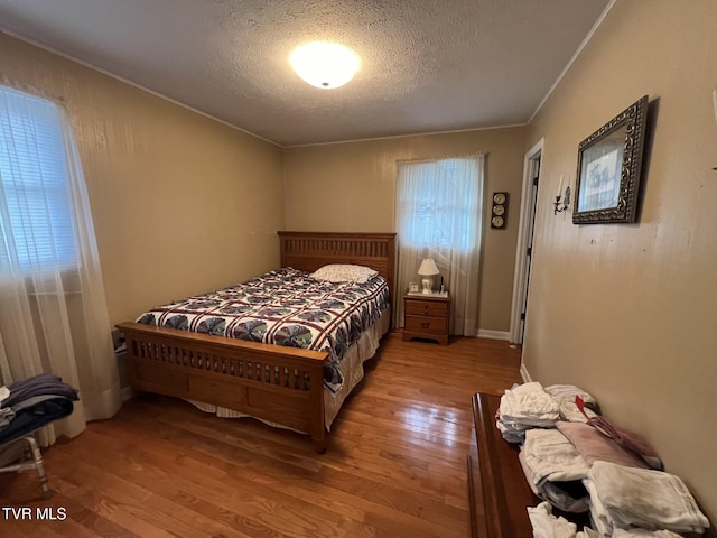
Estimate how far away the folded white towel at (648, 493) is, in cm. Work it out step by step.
Edges: (589, 467), (709, 527)
Actual span: about 32.9 cm
Apparent span = sqrt((709 - 589)^2 + (527 - 467)^2) = 134 px
Focal length: about 290 px
Distance = focal length * actual span / apparent span = 290 * 32.9 / 134 = 71.2 cm
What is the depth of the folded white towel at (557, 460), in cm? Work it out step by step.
Edges: (519, 459), (583, 459)
Actual span: about 20.7 cm
Apparent span = 583 - 519 = 64 px
Distance = focal length * actual span / apparent span = 290 * 20.7 / 64 = 93.8 cm
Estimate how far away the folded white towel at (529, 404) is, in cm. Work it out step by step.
Edges: (498, 410), (560, 410)
Actual span: about 24.7 cm
Apparent span = 560 - 498 = 62 px
Distance = focal length * actual span / apparent span = 290 * 24.7 / 62 = 115.5 cm
